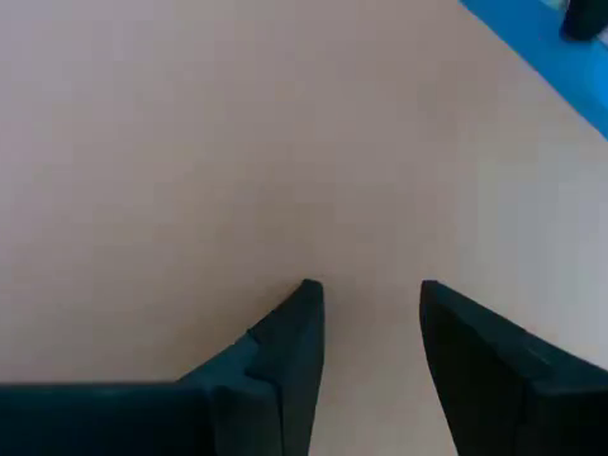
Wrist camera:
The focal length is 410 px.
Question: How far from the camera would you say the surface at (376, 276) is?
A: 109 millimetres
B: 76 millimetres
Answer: A: 109 millimetres

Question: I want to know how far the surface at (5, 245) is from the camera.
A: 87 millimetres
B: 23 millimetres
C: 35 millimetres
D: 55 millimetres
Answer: A: 87 millimetres

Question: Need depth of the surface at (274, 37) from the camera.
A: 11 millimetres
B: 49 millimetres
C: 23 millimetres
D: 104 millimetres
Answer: D: 104 millimetres

